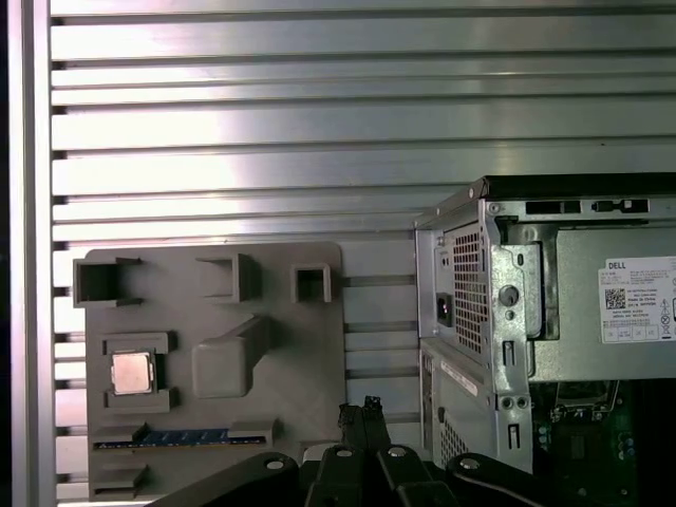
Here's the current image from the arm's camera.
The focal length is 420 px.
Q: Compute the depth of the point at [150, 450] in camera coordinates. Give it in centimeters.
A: Somewhere near 35.0 centimeters.
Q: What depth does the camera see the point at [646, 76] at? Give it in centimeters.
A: 37.5 centimeters from the camera.
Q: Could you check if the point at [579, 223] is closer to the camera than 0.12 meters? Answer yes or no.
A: No.
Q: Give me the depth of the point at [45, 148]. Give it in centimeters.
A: I'd say 36.5 centimeters.
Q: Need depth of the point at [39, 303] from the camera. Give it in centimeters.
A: Roughly 36.2 centimeters from the viewpoint.
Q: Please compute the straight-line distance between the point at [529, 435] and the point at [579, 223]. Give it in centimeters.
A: They're about 10.5 centimeters apart.
